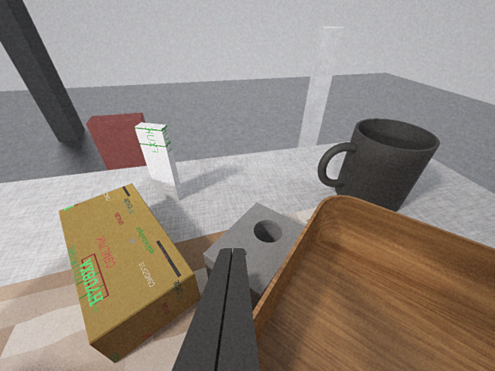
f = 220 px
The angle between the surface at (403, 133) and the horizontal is 90°.
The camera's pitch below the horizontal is 39°.
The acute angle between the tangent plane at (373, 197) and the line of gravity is 0°.
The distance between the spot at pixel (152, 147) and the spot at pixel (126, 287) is 138 mm.
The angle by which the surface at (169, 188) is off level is 90°.
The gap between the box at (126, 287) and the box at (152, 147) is 24 mm.
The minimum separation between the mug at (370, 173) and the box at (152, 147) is 164 mm.
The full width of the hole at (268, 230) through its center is 25 mm.
